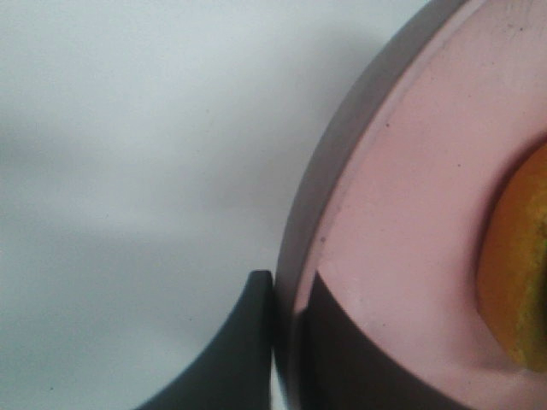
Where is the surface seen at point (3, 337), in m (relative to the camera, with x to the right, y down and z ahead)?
(-0.117, 0.065, 0.187)

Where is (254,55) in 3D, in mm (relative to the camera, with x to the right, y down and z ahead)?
(-9, -64, 204)

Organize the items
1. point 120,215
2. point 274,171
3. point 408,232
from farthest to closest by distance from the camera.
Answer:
point 274,171 > point 120,215 > point 408,232

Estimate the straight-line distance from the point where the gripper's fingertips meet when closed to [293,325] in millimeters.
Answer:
25

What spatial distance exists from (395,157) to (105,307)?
160 mm

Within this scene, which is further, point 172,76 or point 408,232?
point 172,76

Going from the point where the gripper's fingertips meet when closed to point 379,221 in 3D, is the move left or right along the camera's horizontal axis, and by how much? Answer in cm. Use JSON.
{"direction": "right", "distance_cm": 2.5}

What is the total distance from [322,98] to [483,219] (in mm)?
115

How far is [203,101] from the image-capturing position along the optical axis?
0.20m

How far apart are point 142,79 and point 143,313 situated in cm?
11.7

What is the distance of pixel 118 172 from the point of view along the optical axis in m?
0.19

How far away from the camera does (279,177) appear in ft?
0.77

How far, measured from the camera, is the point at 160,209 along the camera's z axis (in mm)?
206

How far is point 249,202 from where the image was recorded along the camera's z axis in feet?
0.76

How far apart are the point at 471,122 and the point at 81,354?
19.9cm

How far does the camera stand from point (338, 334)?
8.3 centimetres

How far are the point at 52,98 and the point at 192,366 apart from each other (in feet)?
0.45

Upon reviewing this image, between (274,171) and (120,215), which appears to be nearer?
(120,215)

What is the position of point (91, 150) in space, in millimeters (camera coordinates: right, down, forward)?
(-77, -16, 181)

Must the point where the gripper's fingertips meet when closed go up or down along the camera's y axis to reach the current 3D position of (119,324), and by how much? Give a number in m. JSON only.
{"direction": "down", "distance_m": 0.028}

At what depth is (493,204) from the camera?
144mm

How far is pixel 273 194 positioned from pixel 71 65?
0.383ft

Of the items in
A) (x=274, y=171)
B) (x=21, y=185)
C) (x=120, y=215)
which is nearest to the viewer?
(x=21, y=185)

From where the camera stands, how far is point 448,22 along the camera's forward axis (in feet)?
0.26

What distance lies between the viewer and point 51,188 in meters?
0.18

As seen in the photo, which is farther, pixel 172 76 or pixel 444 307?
pixel 172 76

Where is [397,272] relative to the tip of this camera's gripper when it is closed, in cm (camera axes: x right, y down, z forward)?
(3.3, -1.3, 1.5)
